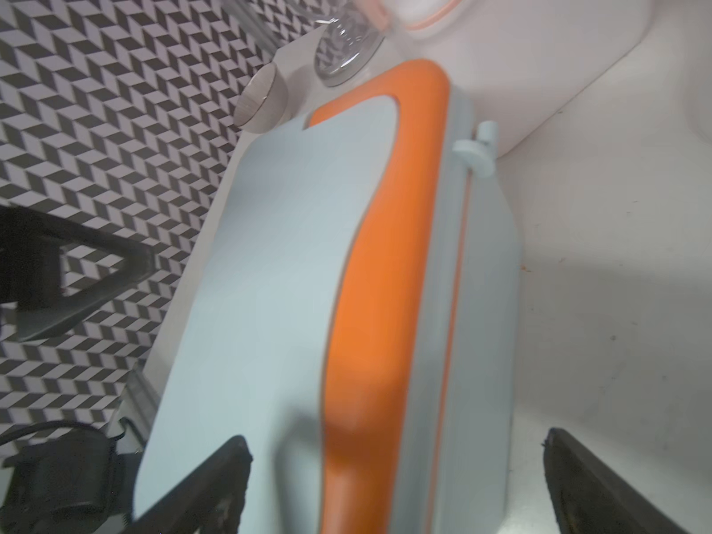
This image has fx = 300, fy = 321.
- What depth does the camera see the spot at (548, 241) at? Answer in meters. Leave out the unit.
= 0.208
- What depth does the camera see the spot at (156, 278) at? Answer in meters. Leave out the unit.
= 0.622
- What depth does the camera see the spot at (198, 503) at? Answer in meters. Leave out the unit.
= 0.075
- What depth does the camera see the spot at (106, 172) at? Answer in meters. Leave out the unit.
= 0.555
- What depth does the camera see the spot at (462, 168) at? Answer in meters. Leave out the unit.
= 0.119
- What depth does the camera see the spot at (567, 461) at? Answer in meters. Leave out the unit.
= 0.070
